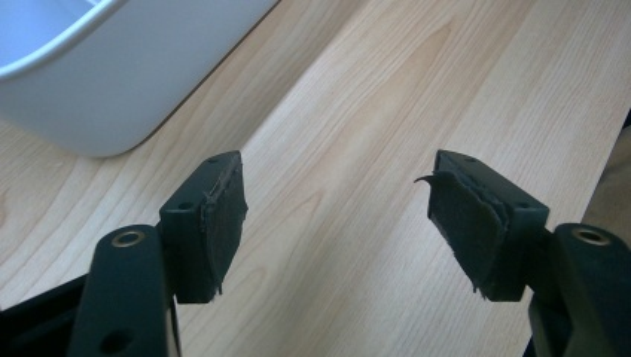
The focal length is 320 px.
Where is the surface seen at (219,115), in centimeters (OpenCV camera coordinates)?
(-5.5, -3.6, 18.5)

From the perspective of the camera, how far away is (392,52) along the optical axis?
0.667ft

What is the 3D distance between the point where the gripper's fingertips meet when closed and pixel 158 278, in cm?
6.4

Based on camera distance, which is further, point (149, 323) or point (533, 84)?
point (533, 84)

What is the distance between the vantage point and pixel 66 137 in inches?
5.52

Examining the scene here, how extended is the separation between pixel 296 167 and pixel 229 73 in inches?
2.84

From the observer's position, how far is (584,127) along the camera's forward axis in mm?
193

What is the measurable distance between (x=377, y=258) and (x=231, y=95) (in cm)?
12.3

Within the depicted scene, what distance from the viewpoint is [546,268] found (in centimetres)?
6.7

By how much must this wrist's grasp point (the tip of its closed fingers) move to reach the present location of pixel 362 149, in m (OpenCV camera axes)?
(0.022, -0.012, 0.075)

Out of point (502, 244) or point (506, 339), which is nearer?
point (502, 244)

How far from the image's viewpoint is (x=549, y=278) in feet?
0.215

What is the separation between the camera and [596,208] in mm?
193

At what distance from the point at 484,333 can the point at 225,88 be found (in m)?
0.190

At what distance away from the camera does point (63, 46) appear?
10.4 centimetres

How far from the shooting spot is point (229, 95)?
0.189 m

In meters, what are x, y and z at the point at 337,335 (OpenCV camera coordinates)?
(0.010, 0.075, 0.153)

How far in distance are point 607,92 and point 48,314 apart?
0.284m

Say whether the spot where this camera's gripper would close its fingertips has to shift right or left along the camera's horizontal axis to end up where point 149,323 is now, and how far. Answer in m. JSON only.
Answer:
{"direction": "left", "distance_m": 0.030}

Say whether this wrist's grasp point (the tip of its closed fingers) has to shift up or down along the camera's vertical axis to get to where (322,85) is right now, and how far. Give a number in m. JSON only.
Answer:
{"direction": "up", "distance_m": 0.051}

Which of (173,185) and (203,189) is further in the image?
(173,185)

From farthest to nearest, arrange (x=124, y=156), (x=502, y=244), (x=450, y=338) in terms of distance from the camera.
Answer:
(x=124, y=156) → (x=450, y=338) → (x=502, y=244)

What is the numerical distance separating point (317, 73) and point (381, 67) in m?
0.040

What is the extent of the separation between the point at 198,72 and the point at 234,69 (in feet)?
0.079

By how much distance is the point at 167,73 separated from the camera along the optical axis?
0.511 feet

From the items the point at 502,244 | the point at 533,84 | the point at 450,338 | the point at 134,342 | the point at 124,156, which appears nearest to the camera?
the point at 134,342

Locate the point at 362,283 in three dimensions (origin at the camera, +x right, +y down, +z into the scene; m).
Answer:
(0.023, 0.052, 0.161)
